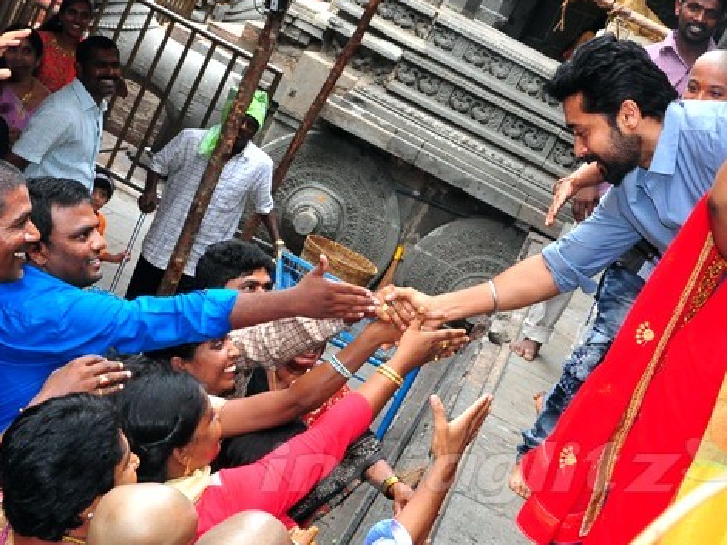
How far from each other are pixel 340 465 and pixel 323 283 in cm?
62

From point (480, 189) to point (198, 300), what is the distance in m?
5.70

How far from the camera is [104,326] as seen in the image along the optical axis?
3.11 metres

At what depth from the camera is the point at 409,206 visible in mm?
8987

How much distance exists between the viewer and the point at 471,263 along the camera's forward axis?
349 inches

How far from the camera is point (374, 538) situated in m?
2.45

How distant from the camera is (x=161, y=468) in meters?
2.78

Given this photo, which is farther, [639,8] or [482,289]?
[639,8]

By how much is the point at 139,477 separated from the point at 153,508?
0.73 meters

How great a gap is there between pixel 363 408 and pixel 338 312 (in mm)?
401

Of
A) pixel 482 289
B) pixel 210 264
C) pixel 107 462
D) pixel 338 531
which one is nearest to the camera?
pixel 107 462

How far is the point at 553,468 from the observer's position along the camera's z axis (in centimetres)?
267

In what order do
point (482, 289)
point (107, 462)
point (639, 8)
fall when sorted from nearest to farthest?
1. point (107, 462)
2. point (482, 289)
3. point (639, 8)

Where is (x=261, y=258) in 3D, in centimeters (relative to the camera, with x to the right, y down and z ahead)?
(-40, -5, 433)

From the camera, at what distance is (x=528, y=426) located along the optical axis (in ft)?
15.3

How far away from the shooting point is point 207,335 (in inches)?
127

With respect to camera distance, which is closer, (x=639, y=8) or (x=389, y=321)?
(x=389, y=321)

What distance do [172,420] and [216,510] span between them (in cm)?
25

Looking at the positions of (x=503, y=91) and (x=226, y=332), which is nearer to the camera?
(x=226, y=332)

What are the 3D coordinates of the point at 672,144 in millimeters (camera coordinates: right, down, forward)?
(830, -345, 2891)

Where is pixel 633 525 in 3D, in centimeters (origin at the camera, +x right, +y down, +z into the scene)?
(53, 50, 212)

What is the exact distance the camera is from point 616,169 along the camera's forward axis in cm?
301

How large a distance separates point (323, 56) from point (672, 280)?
6687mm
